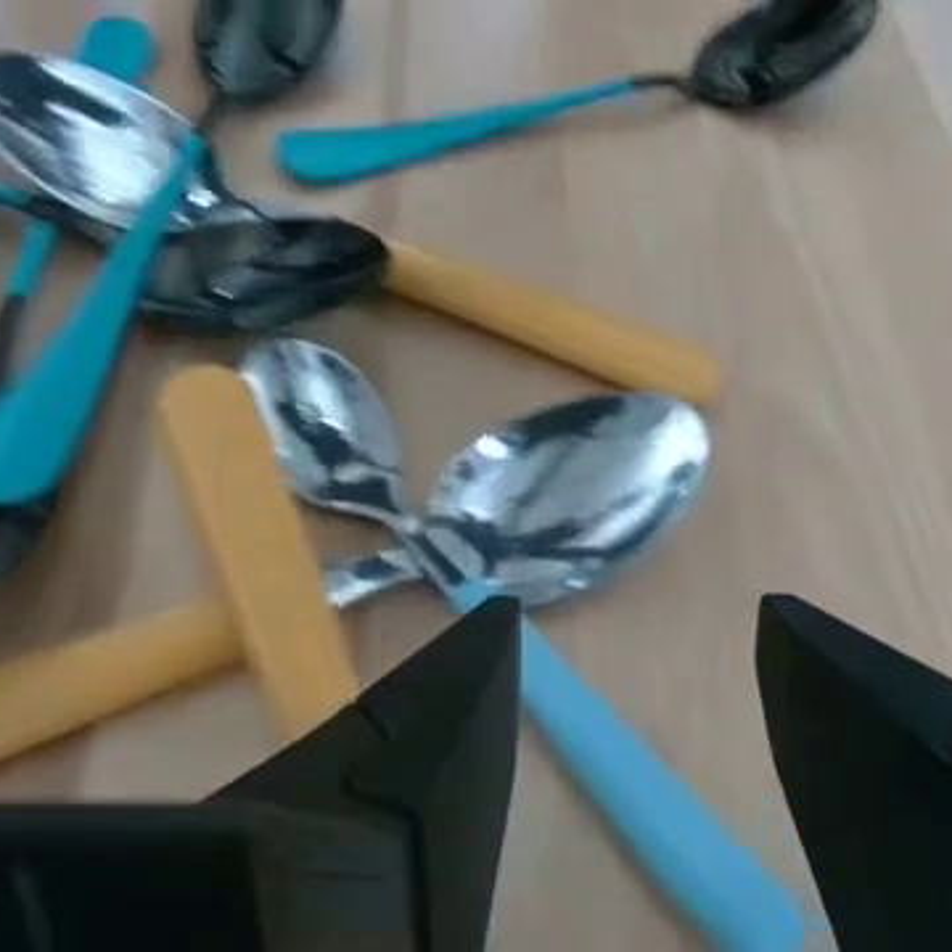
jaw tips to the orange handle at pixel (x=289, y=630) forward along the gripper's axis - 3.7 cm
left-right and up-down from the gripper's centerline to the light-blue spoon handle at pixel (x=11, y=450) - left 11.5 cm / up 0.3 cm
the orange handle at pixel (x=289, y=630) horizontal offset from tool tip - left 5.7 cm
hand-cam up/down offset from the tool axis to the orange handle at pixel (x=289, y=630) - down 2.3 cm
